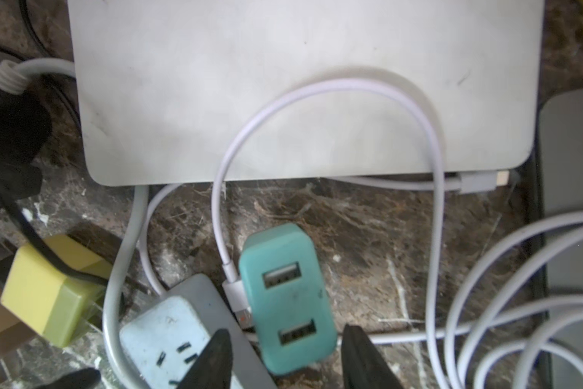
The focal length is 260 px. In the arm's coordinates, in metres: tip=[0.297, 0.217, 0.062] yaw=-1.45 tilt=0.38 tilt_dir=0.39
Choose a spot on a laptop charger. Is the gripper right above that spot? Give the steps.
Laptop charger: pixel (287, 296)
Spot straight below the gripper: (290, 336)
Error right in the image ≈ -0.001 m
Error up in the image ≈ 0.014 m
Image right, in the arm's axes = (cos(yaw), sin(yaw)) = (cos(-1.45), sin(-1.45)) = (0.121, -0.993)
Image up, in the arm's axes = (-sin(yaw), cos(yaw)) = (0.993, 0.121)
Move = error right × image right + error up × image up = -0.001 × (0.121, -0.993) + 0.014 × (0.993, 0.121) = (0.014, 0.003) m
Target = tip + move = (0.297, 0.217) + (0.014, 0.003) = (0.311, 0.220) m
Length of the move = √(0.014² + 0.003²) = 0.014 m
Lined up (within 0.02 m)? 0.014 < 0.02, so yes
